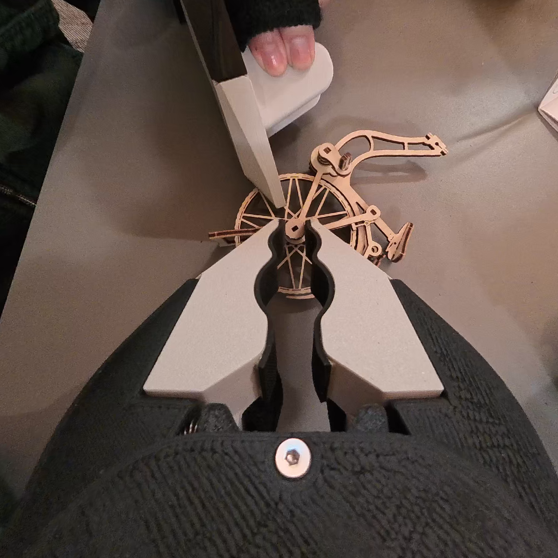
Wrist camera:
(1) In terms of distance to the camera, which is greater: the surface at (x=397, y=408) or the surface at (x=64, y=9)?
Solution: Probably the surface at (x=64, y=9).
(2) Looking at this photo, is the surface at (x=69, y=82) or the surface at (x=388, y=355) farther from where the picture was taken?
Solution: I'd go with the surface at (x=69, y=82).
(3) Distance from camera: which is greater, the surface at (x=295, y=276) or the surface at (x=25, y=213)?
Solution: the surface at (x=25, y=213)
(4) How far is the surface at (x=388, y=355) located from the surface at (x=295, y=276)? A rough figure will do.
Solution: roughly 0.10m
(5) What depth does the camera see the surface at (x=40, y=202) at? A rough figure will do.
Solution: Roughly 0.20m.
